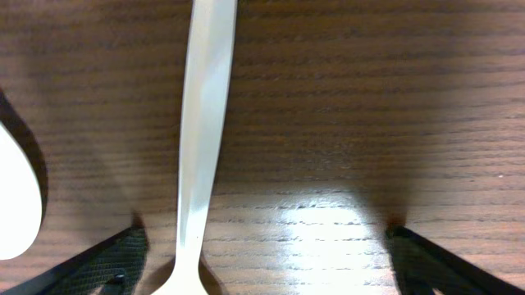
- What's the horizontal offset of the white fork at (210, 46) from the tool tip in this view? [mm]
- 13 millimeters to the left.
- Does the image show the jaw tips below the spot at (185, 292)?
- No.
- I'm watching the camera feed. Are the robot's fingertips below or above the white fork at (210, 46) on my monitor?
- Below.
